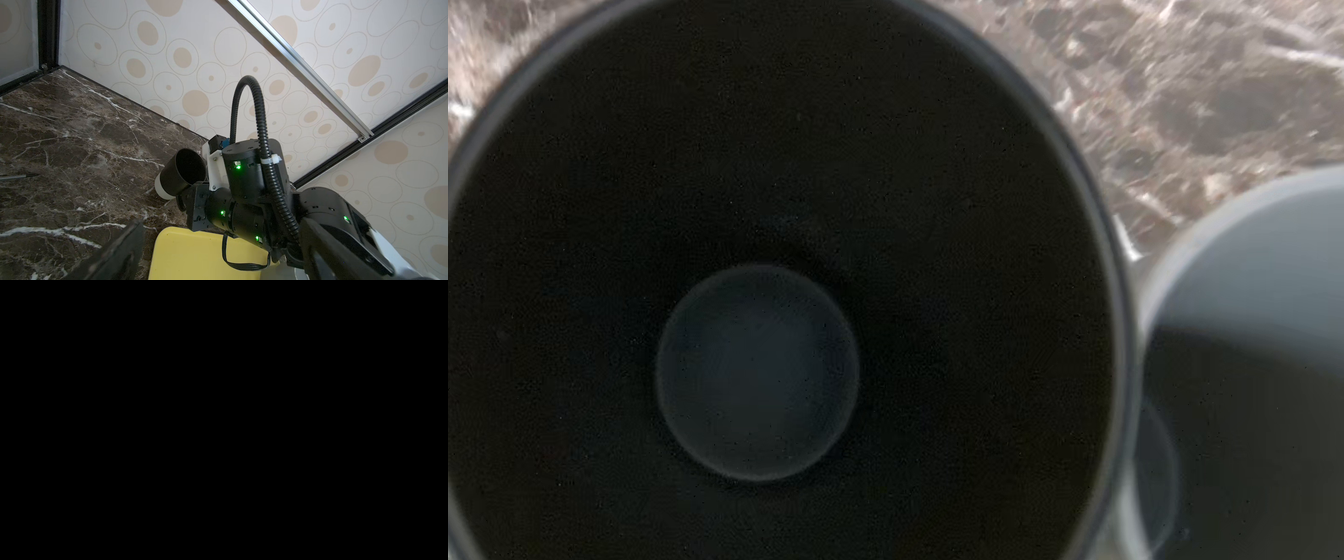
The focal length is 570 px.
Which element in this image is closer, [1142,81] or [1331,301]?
[1331,301]

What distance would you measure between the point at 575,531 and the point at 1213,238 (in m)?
0.104

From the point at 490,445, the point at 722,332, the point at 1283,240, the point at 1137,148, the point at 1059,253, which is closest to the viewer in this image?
the point at 490,445

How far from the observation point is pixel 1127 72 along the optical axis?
23.9cm

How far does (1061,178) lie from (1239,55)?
20.5 cm

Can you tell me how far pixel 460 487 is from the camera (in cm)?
5.3

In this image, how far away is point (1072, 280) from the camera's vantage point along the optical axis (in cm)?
8.2

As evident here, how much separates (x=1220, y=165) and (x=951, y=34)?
0.609ft

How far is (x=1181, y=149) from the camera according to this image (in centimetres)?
23.2

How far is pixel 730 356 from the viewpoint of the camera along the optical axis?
146 mm

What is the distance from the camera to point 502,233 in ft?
0.220

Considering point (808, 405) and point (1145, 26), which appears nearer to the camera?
point (808, 405)

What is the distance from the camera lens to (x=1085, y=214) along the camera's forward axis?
78mm

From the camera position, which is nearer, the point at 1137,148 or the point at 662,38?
the point at 662,38

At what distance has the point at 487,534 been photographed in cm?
5.4

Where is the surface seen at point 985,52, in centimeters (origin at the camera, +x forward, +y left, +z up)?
(7.9, -1.0, 2.7)

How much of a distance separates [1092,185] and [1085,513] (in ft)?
0.123

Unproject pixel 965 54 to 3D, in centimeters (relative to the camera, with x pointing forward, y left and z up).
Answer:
(7.9, -0.8, 2.7)

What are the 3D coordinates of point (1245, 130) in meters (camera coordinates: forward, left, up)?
(0.238, -0.120, 0.048)

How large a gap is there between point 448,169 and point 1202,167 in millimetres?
234

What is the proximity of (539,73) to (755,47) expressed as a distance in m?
0.031

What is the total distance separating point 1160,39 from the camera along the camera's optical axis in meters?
0.244

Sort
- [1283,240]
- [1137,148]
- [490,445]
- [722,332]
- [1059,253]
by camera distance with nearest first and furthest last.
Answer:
[490,445]
[1059,253]
[1283,240]
[722,332]
[1137,148]
